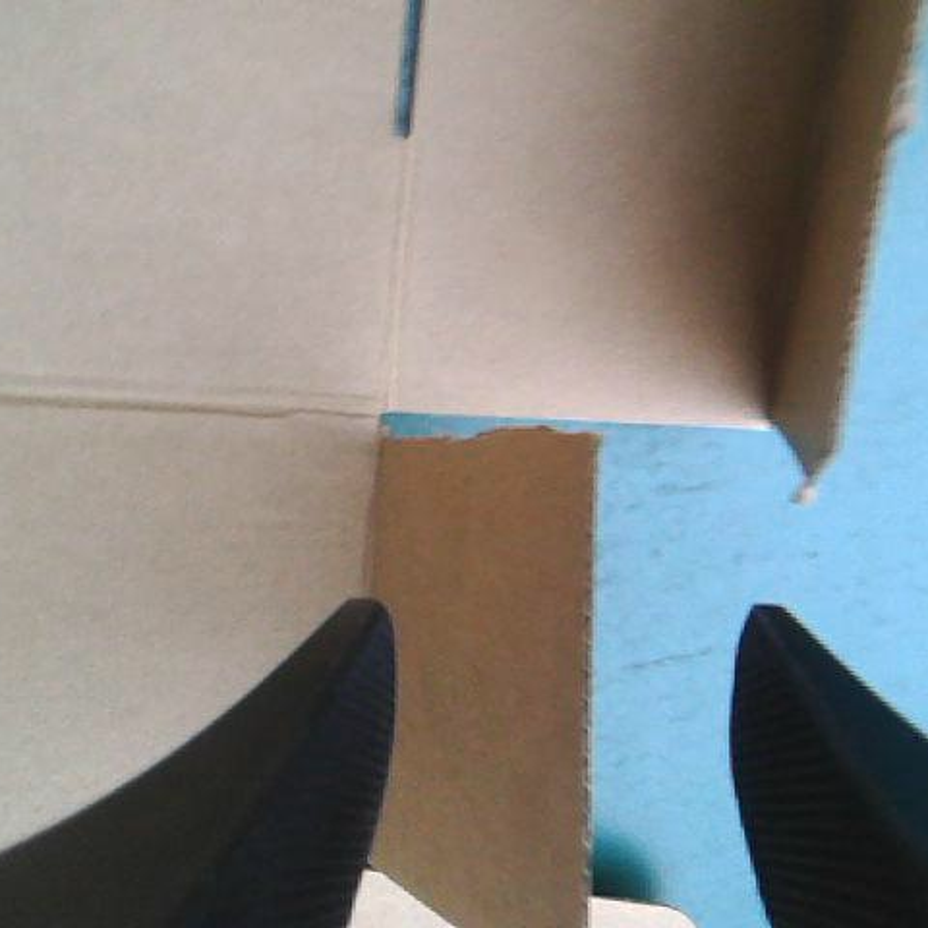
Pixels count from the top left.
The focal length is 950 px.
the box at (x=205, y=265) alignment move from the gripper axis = left by 0.07 metres / up by 0.03 metres
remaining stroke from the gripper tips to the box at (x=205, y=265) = 0.10 metres
